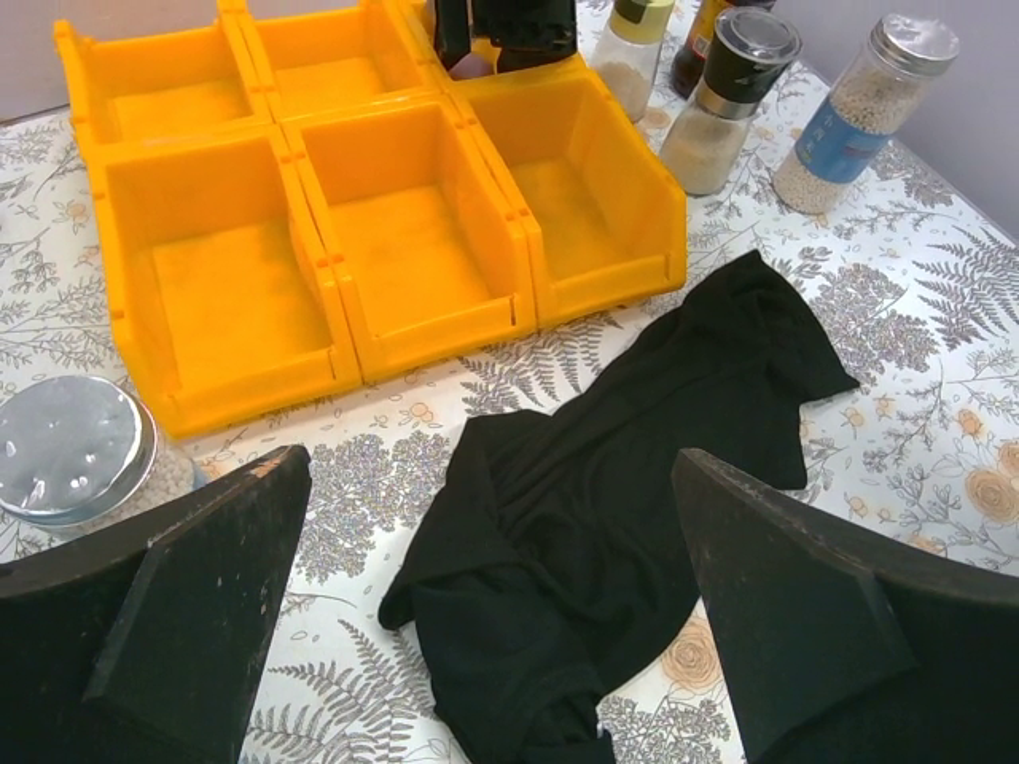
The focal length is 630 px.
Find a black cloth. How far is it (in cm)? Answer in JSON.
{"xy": [546, 584], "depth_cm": 33.6}
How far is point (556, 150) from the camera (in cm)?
52.4
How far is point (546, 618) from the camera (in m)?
0.316
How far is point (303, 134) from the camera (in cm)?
41.8
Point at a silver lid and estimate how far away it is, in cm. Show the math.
Location: (75, 436)
Edges: (78, 376), (78, 522)
Apparent size = 522 - 376 = 146 px
True size ≈ 5.6 cm
Depth = focal length · true size / apparent size = 630 · 5.6 / 146 = 24.2 cm
